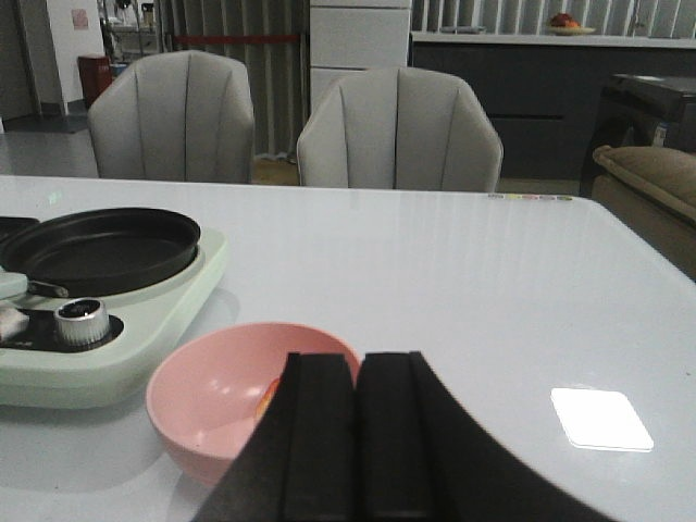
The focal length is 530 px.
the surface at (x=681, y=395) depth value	42.7 centimetres
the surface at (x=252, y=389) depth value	39.0 centimetres
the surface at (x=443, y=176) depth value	127.8 centimetres
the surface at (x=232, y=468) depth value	7.8 centimetres
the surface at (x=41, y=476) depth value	34.0 centimetres
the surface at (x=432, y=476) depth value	8.0 centimetres
